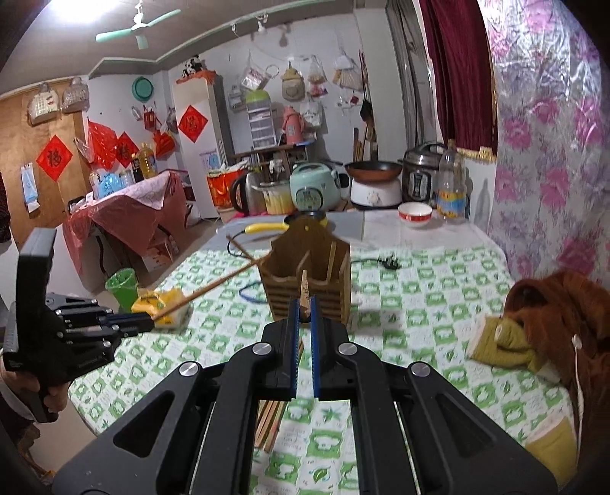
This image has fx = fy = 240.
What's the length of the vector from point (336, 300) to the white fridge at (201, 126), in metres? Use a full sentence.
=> In the real scene, point (336, 300) and the white fridge at (201, 126) are separated by 2.50m, point to point.
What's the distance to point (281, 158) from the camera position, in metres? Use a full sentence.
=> Point (281, 158) sits 2.14m from the camera.
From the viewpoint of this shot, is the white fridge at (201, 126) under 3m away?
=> yes
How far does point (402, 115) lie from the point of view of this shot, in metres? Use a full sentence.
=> The depth of point (402, 115) is 1.85m.
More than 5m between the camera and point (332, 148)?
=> no
